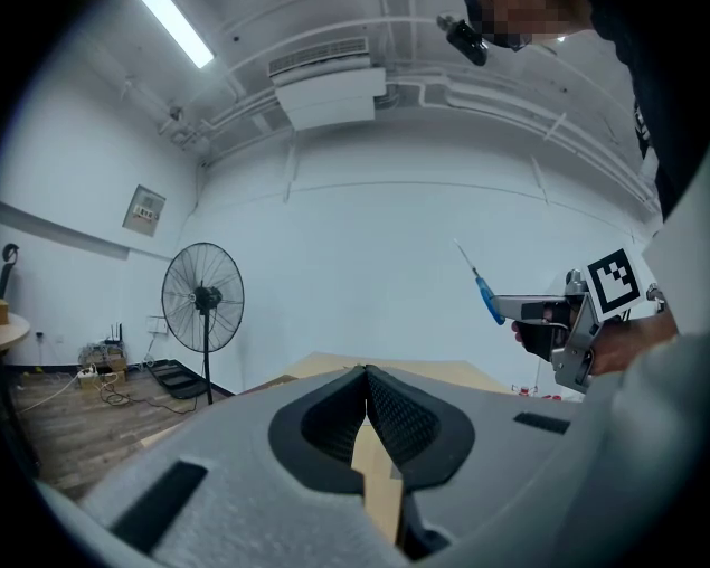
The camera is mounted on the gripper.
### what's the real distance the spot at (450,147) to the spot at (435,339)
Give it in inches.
Roughly 69.0 inches in a straight line.

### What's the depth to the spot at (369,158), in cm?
Roughly 134.3 centimetres.

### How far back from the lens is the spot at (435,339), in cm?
The camera is 105.9 centimetres from the spot at (435,339).

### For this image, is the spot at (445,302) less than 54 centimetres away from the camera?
No

